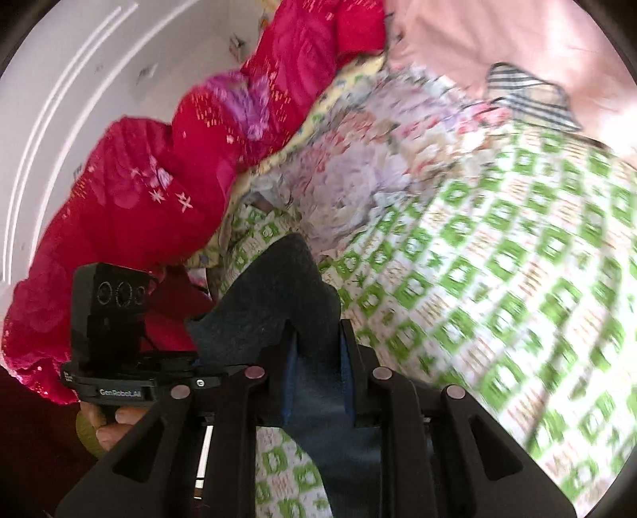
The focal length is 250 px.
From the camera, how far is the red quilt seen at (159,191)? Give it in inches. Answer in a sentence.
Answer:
It's roughly 14.2 inches from the lens.
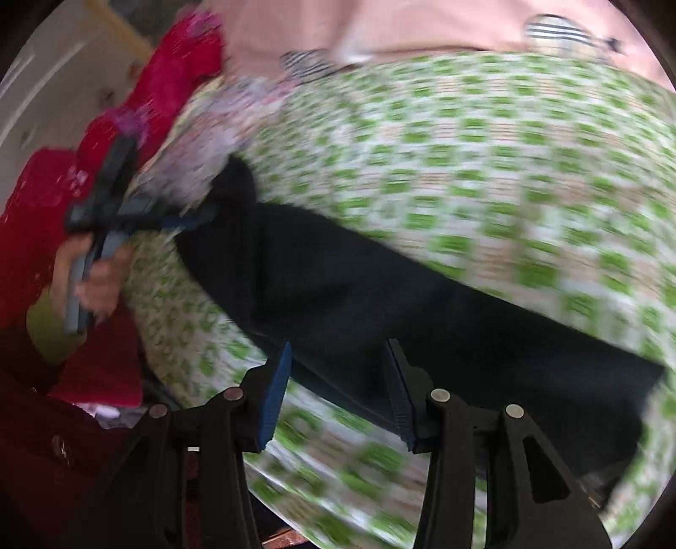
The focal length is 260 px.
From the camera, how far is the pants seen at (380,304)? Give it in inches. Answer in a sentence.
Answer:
It's roughly 7.3 inches from the lens.
